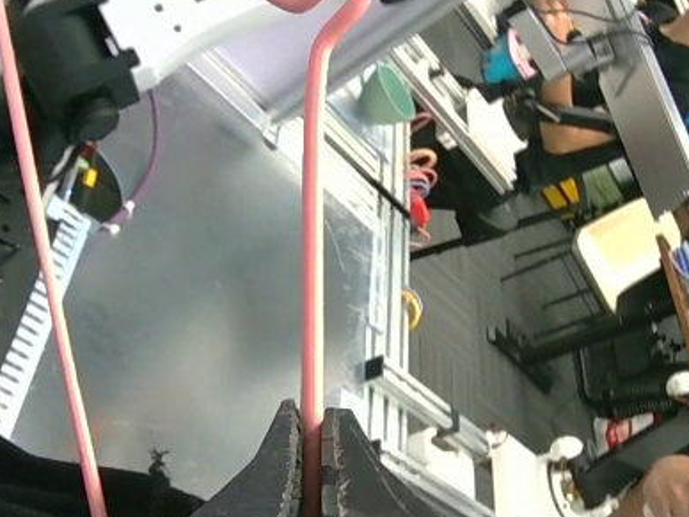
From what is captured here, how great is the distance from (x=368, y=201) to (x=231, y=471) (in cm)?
93.4

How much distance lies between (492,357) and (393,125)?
205.2 cm

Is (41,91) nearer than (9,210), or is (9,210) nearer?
(41,91)

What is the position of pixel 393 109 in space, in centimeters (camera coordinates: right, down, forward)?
(7.5, -22.8, 109.8)

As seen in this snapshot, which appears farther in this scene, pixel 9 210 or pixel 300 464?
pixel 9 210

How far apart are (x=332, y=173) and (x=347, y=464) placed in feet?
2.912

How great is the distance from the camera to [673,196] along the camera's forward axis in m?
0.880

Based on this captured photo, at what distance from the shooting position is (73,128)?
0.500m

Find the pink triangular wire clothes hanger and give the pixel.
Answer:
(311,246)

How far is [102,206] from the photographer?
623 millimetres

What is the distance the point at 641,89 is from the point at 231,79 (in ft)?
1.659

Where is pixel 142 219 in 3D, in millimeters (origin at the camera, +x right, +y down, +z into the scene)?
(-189, -36, 655)

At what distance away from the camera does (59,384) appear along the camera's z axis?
0.515 m

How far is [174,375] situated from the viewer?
605mm

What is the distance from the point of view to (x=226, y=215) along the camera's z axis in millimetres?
754

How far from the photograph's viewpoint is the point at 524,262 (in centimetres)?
386.8

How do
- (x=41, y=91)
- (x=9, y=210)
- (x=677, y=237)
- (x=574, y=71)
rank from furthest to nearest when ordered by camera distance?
(x=677, y=237), (x=574, y=71), (x=9, y=210), (x=41, y=91)

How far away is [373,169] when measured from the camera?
3.531ft
